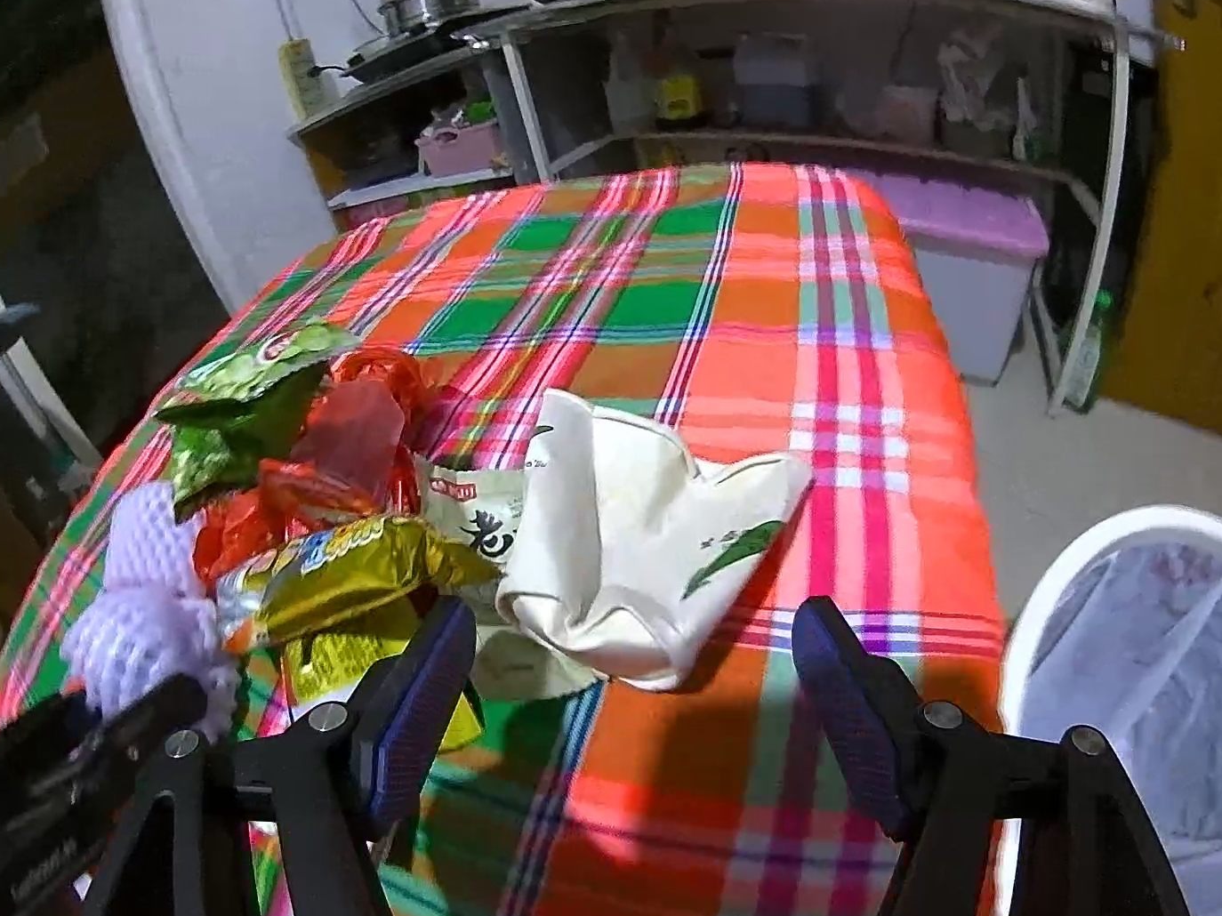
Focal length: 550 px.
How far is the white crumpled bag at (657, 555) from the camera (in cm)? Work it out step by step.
Physical span ≈ 5.7 cm
Opposite edges: (516, 517), (747, 580)
Apparent span = √((747 - 516)² + (580 - 517)²) = 239 px
Depth = focal length · physical span / apparent span = 550 · 5.7 / 239 = 13.1 cm
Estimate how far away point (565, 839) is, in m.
0.112
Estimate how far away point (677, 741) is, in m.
0.127
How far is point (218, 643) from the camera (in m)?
0.147
